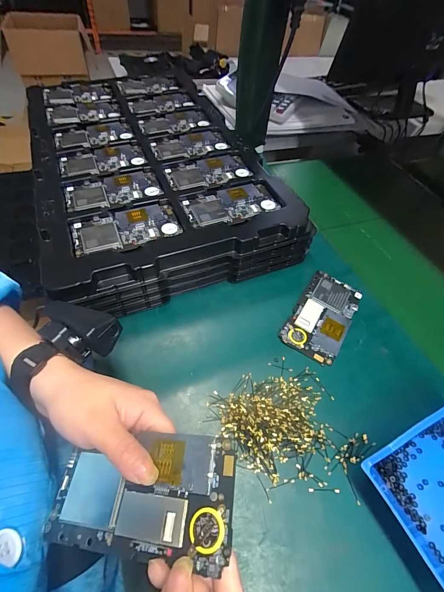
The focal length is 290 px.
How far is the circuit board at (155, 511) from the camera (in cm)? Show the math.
Opposite edges: (50, 515), (233, 515)
Real size ≈ 11.6 cm
Apparent size = 233 - 50 = 183 px
Depth = focal length * real size / apparent size = 290 * 11.6 / 183 = 18.4 cm
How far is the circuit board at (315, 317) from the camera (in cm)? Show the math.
Opposite edges: (343, 282), (302, 354)
Real size ≈ 10.3 cm
Apparent size = sqrt((343 - 302)^2 + (354 - 282)^2) = 83 px
Depth = focal length * real size / apparent size = 290 * 10.3 / 83 = 36.0 cm
